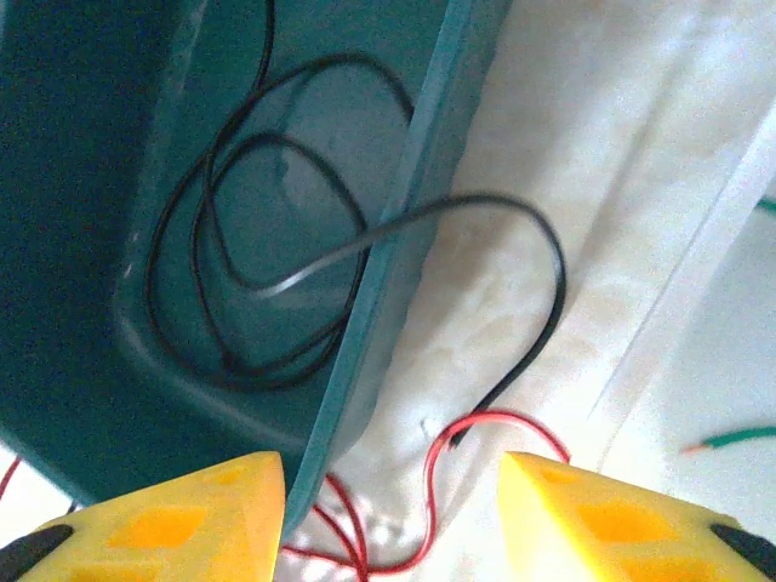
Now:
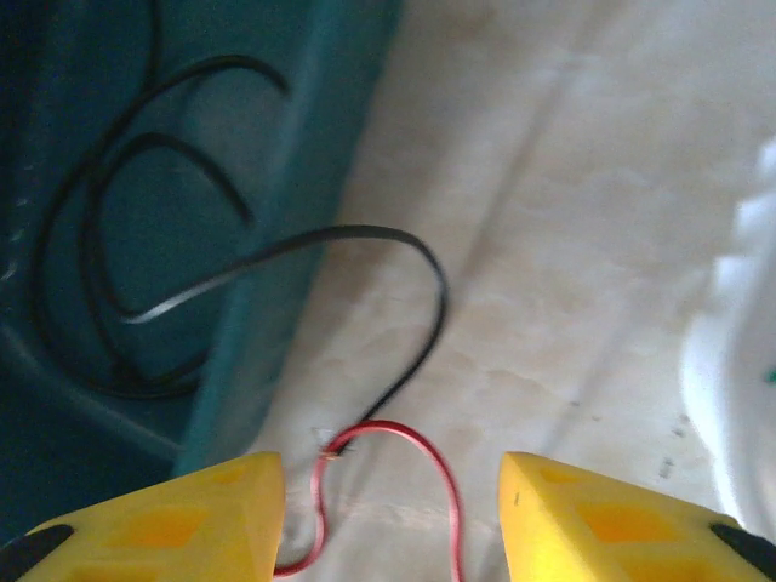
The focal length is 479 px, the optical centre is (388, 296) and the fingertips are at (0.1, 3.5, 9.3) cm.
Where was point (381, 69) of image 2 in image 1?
[495, 53]
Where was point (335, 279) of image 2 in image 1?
[444, 267]
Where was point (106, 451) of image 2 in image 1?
[214, 438]
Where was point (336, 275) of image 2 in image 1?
[446, 263]
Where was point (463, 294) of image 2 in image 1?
[582, 276]
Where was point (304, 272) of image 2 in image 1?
[420, 256]
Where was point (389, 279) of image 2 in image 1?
[501, 265]
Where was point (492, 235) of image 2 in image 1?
[613, 215]
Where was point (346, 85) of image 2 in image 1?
[469, 68]
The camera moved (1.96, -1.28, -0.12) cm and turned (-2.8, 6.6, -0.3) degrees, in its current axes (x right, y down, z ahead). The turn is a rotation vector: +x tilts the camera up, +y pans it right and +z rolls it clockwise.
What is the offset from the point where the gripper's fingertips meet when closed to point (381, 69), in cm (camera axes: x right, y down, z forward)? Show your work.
Same point in image 1: (495, 53)
Lens distortion: small
Without the rotation = (495, 53) rotated by (2.8, -6.6, 0.3) degrees = (442, 28)
Disparity in x = 442 - 381 = 61 px
Pixels from centre = 442 - 388 = 54 px
Depth = (focal length * move right - pixels from centre * move ahead) / disparity = (479 * 1.96 - 54 * (-0.12)) / 61 = (938.84 - (-6.48)) / 61 = 945.32 / 61 = 15.5 cm
Right of the camera = (x - centre x) * depth / focal length = (381 - 388) * 15.5 / 479 = -0.2 cm
Down from the camera = (y - centre y) * depth / focal length = (69 - 296) * 15.5 / 479 = -7.3 cm
From the fingertips = (right, down, depth) - fingertips = (-0.2, -7.3, 15.5) - (0.1, 3.5, 9.3) = (-0.3, -10.8, 6.2) cm
Between the fingers? no
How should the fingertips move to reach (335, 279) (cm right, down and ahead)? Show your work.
Same point in image 1: (444, 267)
Lens distortion: small
Without the rotation = (444, 267) rotated by (2.8, -6.6, 0.3) degrees = (389, 244)
Disparity in x = 389 - 335 = 54 px
Pixels from centre = 389 - 388 = 1 px
Depth = (focal length * move right - pixels from centre * move ahead) / disparity = (479 * 1.96 - 1 * (-0.12)) / 54 = (938.84 - (-0.12)) / 54 = 938.96 / 54 = 17.4 cm
Right of the camera = (x - centre x) * depth / focal length = (335 - 388) * 17.4 / 479 = -1.9 cm
Down from the camera = (y - centre y) * depth / focal length = (279 - 296) * 17.4 / 479 = -0.6 cm
From the fingertips = (right, down, depth) - fingertips = (-1.9, -0.6, 17.4) - (0.1, 3.5, 9.3) = (-2.0, -4.1, 8.1) cm
Between the fingers? no
